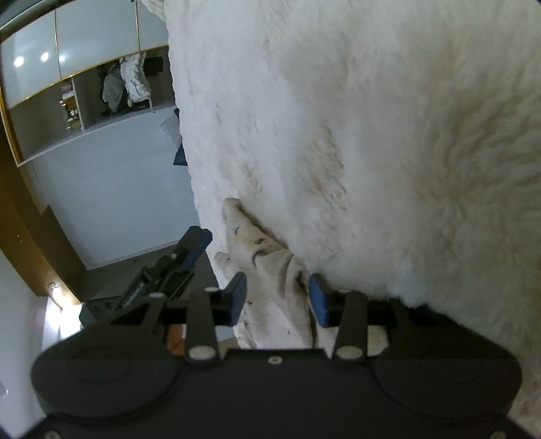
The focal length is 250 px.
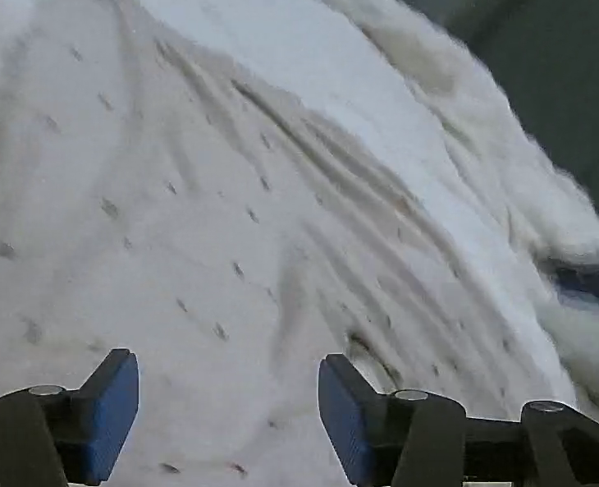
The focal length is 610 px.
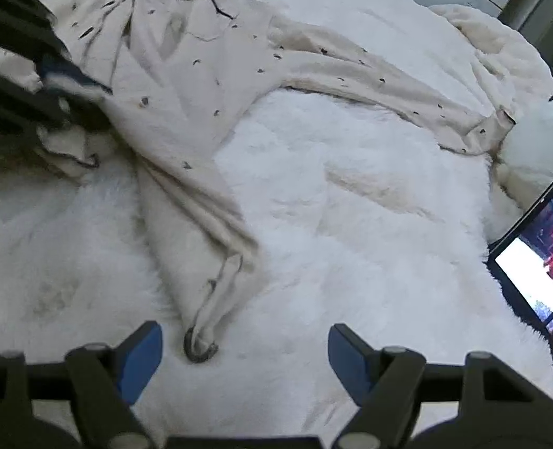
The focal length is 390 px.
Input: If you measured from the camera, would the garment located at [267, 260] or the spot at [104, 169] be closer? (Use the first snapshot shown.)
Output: The garment located at [267, 260] is nearer the lens.
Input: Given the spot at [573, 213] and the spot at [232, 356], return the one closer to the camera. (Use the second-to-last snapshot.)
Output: Going with the spot at [232, 356].
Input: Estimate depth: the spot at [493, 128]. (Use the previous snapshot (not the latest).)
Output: I'd say 114 cm.
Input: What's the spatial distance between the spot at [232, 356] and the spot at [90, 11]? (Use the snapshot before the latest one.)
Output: Looks like 34 cm.
